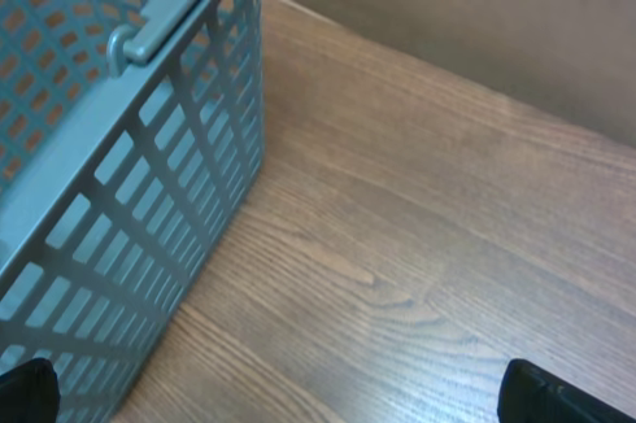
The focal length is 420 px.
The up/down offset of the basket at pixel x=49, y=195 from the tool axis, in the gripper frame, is 2 cm up.
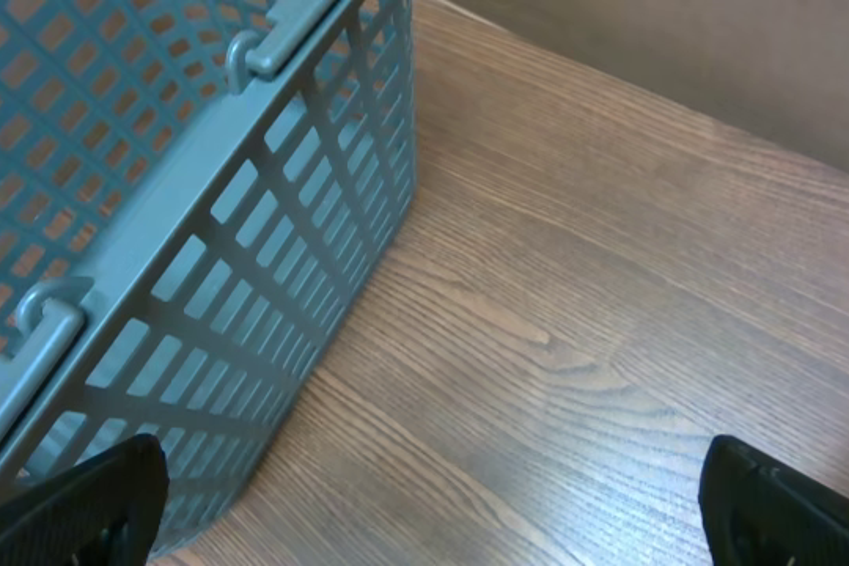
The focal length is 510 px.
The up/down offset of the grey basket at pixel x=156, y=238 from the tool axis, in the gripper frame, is 2 cm up.
